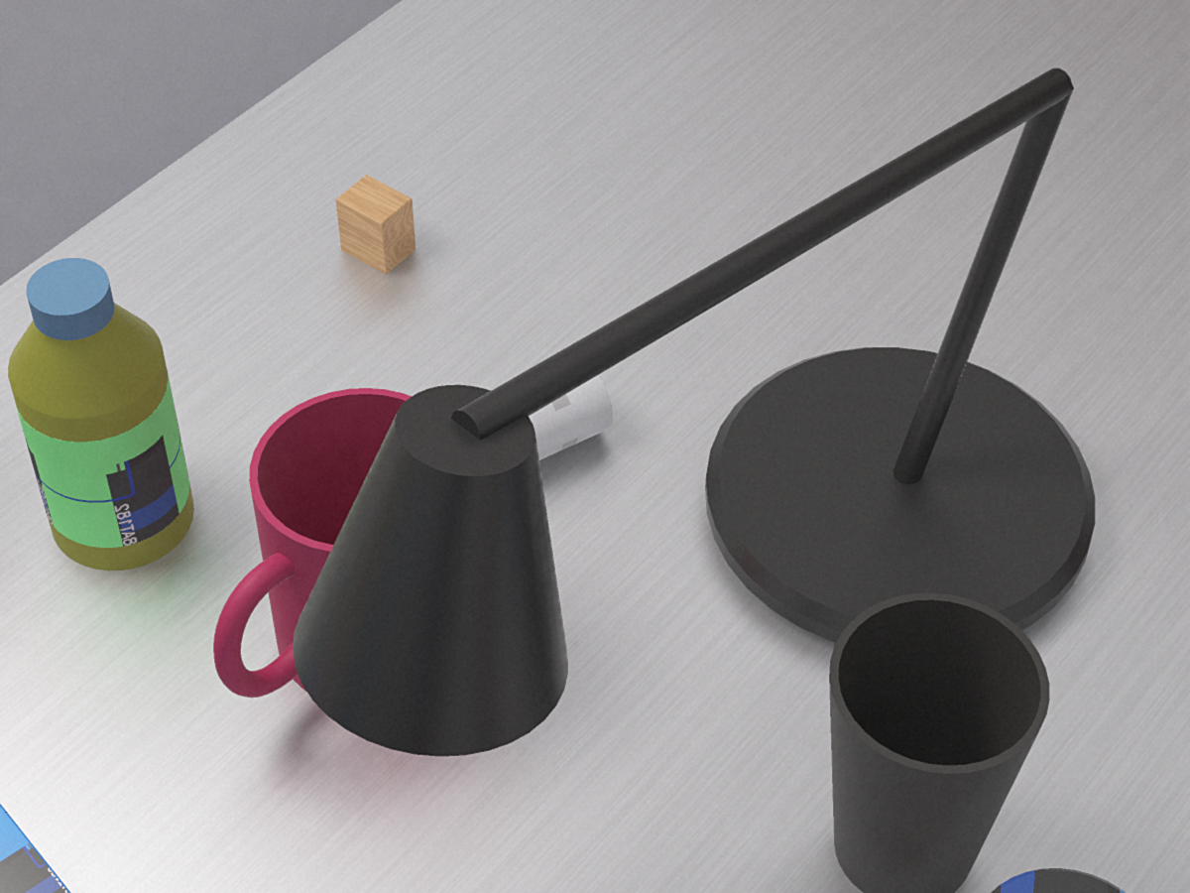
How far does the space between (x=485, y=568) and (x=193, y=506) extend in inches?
12.42

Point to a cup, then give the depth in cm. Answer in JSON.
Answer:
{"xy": [929, 711], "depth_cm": 78.7}

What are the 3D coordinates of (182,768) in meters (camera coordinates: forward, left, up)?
(0.825, 0.154, -0.120)

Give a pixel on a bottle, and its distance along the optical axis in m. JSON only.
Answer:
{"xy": [99, 422], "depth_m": 0.821}

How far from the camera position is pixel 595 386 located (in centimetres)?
91.3

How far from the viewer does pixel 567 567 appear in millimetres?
890

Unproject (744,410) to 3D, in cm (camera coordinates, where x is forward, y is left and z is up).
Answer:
(92.2, -6.2, 1.5)

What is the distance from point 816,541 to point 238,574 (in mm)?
232

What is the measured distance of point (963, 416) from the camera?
0.921m

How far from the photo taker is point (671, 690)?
0.850 metres

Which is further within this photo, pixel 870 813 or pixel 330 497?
pixel 330 497

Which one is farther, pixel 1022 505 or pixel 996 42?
pixel 996 42

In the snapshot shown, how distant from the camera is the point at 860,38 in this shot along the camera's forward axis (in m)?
1.115

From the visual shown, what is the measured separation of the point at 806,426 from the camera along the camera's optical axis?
3.008ft

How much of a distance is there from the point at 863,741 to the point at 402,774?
0.644 feet

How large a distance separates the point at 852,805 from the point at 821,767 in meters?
0.076

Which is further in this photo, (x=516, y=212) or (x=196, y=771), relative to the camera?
(x=516, y=212)

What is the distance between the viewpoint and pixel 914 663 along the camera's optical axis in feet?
2.529

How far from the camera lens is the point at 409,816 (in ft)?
2.665
